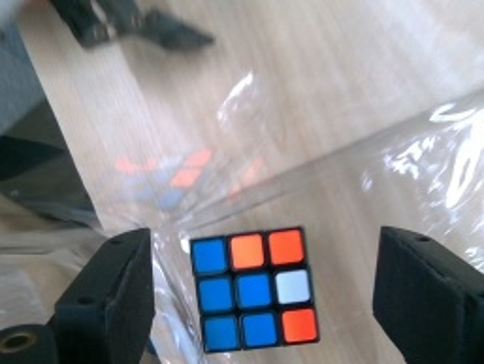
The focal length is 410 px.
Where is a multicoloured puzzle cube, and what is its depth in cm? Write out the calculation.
Location: (255, 300)
Edge pixels: (246, 232), (262, 348)
Size in the image = sqrt((262 - 246)^2 + (348 - 232)^2) = 117 px
Actual size ≈ 5.5 cm
Distance from the camera = focal length * actual size / size in the image = 410 * 5.5 / 117 = 19.3 cm
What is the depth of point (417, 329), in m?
0.085
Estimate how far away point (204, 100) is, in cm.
25.3
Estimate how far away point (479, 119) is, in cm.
23.2
